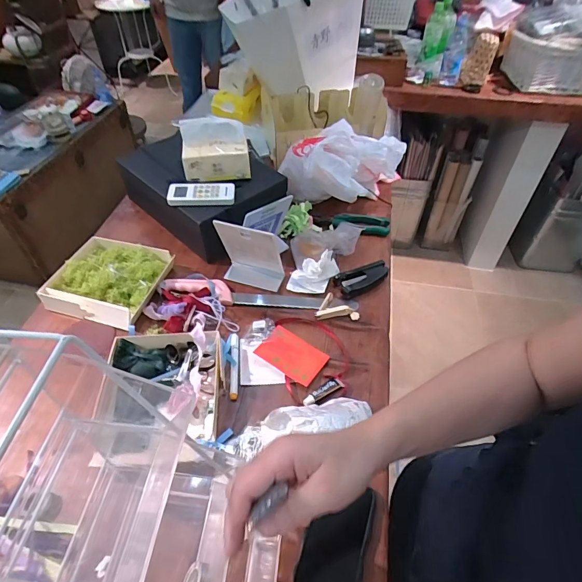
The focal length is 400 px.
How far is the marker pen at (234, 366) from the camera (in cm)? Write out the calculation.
Edge pixels: (235, 333), (234, 400)
Actual size across the view ≈ 11.7 cm
Apparent size = √((235 − 234)² + (400 − 333)²) = 67 px
Depth = focal length × actual size ÷ apparent size = 400 × 11.7 ÷ 67 = 69.9 cm
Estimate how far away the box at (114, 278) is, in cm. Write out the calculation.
Edge pixels: (37, 295), (173, 256)
Actual size across the view ≈ 28.4 cm
Apparent size = √((173 − 37)² + (295 − 256)²) = 141 px
Depth = focal length × actual size ÷ apparent size = 400 × 28.4 ÷ 141 = 80.6 cm
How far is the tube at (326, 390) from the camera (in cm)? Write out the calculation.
Edge pixels: (302, 404), (341, 380)
Actual size across the view ≈ 7.5 cm
Apparent size = √((341 − 302)² + (404 − 380)²) = 46 px
Depth = focal length × actual size ÷ apparent size = 400 × 7.5 ÷ 46 = 65.2 cm
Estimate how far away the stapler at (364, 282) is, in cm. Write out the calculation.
Edge pixels: (335, 284), (388, 267)
Actual size across the view ≈ 11.6 cm
Apparent size = √((388 − 335)² + (284 − 267)²) = 56 px
Depth = focal length × actual size ÷ apparent size = 400 × 11.6 ÷ 56 = 82.9 cm
